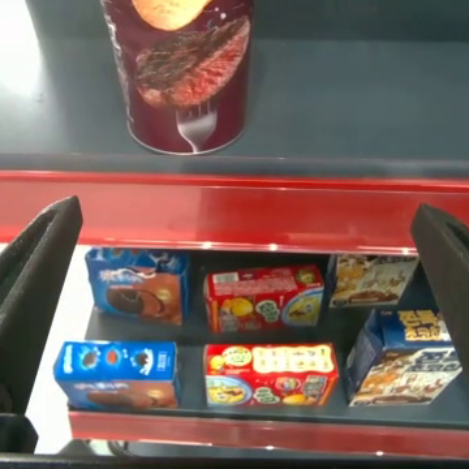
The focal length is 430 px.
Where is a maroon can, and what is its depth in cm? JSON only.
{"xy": [179, 38], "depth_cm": 17.1}
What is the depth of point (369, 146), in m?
0.216
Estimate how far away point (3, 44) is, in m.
0.297
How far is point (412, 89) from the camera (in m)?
0.251
